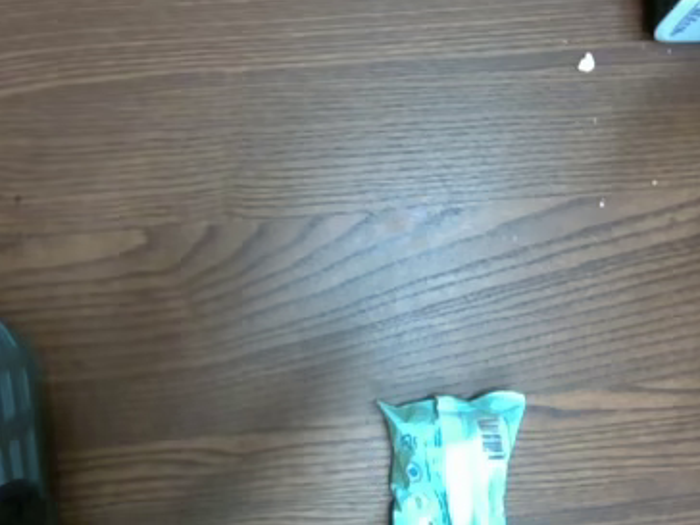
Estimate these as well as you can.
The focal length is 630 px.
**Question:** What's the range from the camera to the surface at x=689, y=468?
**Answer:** about 38.2 centimeters

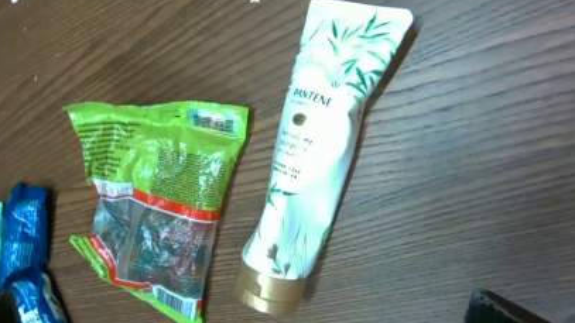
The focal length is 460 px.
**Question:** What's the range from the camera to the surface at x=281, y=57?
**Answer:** about 33.8 centimeters

